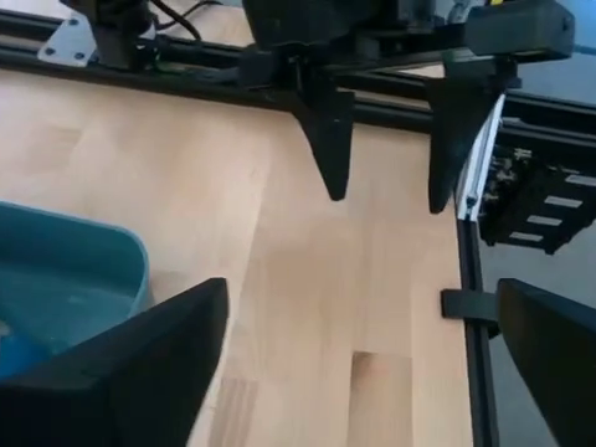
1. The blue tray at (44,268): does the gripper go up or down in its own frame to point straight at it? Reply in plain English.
In gripper coordinates, the vertical direction toward the blue tray at (44,268) is down.
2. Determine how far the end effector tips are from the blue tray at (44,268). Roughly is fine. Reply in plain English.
Distance from the claw tips to the blue tray at (44,268) is estimated at 306 millimetres.
